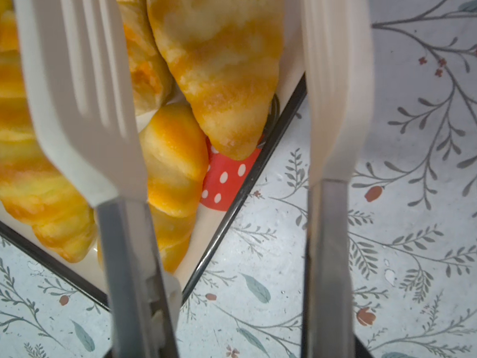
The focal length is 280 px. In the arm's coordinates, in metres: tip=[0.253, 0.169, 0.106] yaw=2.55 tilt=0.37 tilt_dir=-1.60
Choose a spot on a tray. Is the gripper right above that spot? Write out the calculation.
Tray: pixel (234, 195)
Going straight down, the gripper lands at: (264, 218)
Error right in the picture ~ -0.017 m
Error up in the picture ~ 0.018 m
Picture right, in the arm's axes = (cos(yaw), sin(yaw)) = (cos(2.55), sin(2.55)) = (-0.830, 0.558)
Picture up, in the arm's axes = (-sin(yaw), cos(yaw)) = (-0.558, -0.830)
Move = error right * picture right + error up * picture up = -0.017 * (-0.830, 0.558) + 0.018 * (-0.558, -0.830) = (0.004, -0.024) m
Goal = tip + move = (0.253, 0.169) + (0.004, -0.024) = (0.257, 0.145) m
Distance to move = sqrt(0.004**2 + (-0.024)**2) = 0.024 m
Lined up (within 0.02 m)? 0.024 >= 0.02, so no
